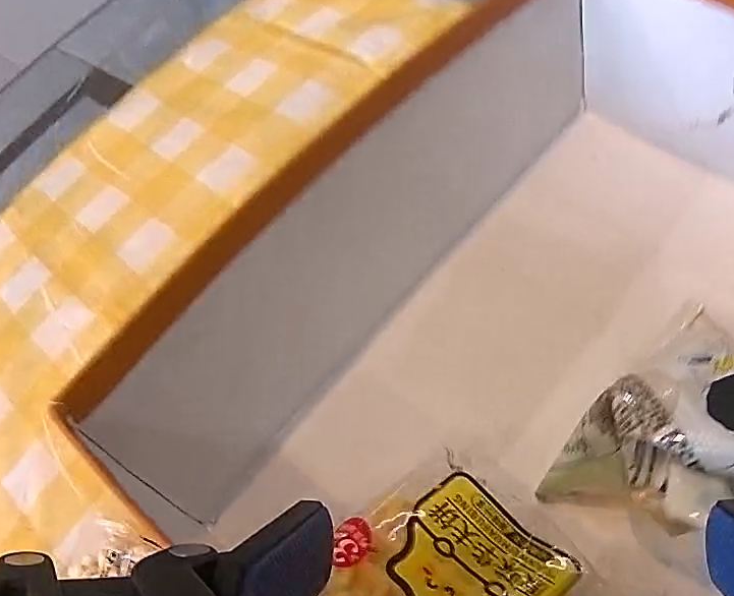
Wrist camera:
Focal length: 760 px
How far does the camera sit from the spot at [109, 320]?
36.3 cm from the camera.
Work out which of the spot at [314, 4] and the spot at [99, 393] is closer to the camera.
The spot at [99, 393] is closer to the camera.
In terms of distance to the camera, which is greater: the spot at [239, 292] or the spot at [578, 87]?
The spot at [578, 87].
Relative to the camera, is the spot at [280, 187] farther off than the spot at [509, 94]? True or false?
false
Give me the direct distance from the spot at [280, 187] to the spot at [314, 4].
Roughly 29.3 cm.
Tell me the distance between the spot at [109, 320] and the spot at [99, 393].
roughly 15.5 cm
